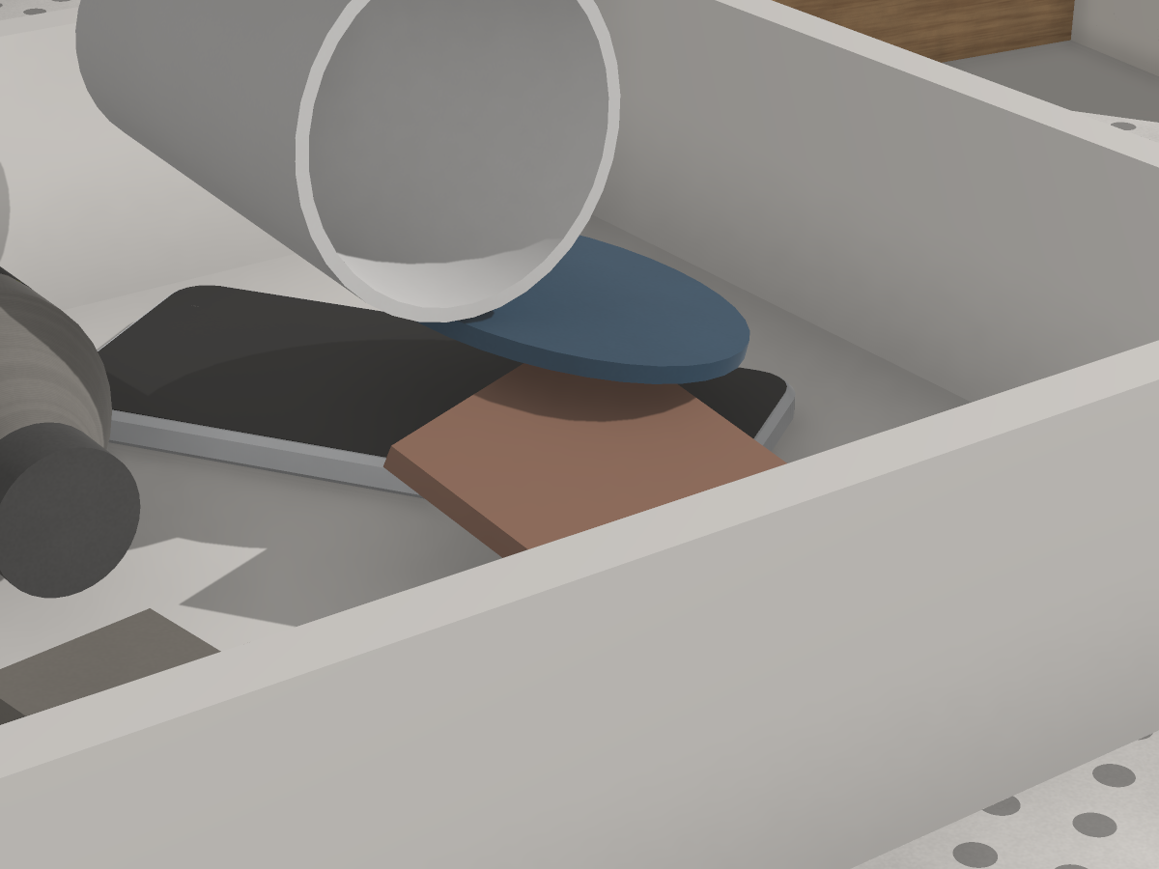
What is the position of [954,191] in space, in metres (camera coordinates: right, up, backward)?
(0.085, 0.055, -0.605)

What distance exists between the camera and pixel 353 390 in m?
0.599

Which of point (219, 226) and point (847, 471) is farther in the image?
point (219, 226)

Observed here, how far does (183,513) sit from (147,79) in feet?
0.300

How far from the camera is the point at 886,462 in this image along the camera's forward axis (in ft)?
1.397

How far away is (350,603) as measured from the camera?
1.731 ft

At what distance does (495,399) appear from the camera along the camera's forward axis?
0.540 metres

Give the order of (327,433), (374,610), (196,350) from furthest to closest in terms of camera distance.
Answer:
(196,350), (327,433), (374,610)

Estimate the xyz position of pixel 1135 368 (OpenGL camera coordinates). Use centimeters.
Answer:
(9.6, 1.1, -46.1)

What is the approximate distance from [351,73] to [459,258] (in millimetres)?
71

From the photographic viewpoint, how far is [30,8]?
0.899m

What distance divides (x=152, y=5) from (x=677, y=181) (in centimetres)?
17.5

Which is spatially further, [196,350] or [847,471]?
[196,350]

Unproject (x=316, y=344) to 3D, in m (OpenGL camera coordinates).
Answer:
(-0.062, 0.021, -0.622)

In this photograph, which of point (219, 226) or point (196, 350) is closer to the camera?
point (196, 350)

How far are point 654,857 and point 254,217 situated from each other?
0.592ft

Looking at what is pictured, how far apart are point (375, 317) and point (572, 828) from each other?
0.822ft

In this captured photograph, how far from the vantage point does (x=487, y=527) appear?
0.512 metres

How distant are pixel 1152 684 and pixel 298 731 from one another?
18.9 cm

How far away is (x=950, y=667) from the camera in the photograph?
1.478ft

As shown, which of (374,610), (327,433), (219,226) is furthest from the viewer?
(219,226)

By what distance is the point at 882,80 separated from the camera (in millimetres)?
616

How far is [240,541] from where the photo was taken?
21.68 inches
